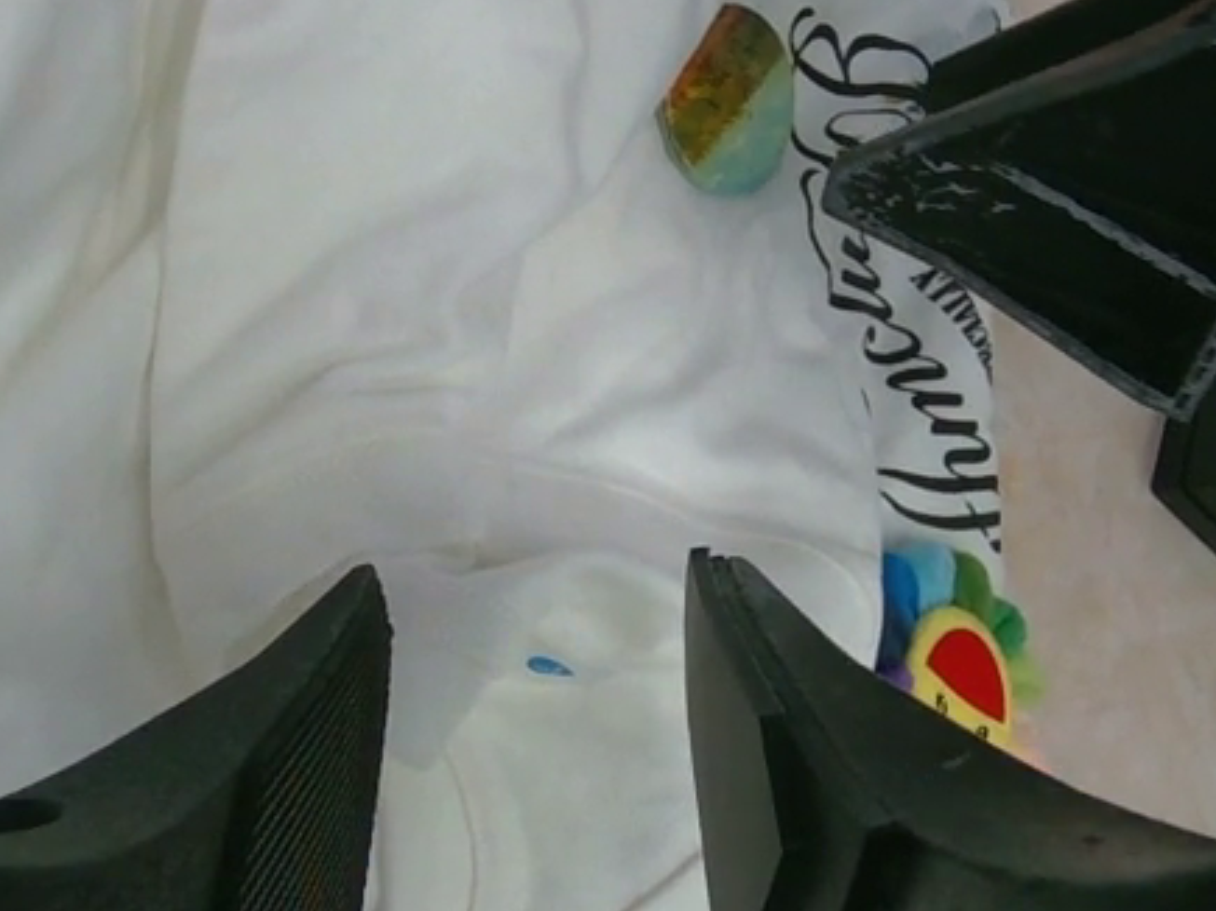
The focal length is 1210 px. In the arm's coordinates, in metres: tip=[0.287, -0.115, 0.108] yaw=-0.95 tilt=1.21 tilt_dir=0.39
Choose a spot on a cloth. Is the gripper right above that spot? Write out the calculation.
Cloth: pixel (230, 289)
Where the gripper would land: (336, 636)
Error right in the picture ≈ -0.026 m
Error up in the picture ≈ 0.055 m
Picture right, in the arm's axes = (cos(yaw), sin(yaw)) = (cos(-0.95), sin(-0.95)) = (0.582, -0.813)
Picture up, in the arm's axes = (-sin(yaw), cos(yaw)) = (0.813, 0.582)
Move = error right × picture right + error up × picture up = -0.026 × (0.582, -0.813) + 0.055 × (0.813, 0.582) = (0.030, 0.053) m
Goal = tip + move = (0.287, -0.115) + (0.030, 0.053) = (0.317, -0.062) m
Length of the move = √(0.030² + 0.053²) = 0.061 m
Lined up (within 0.02 m)? 0.061 ≥ 0.02, so no
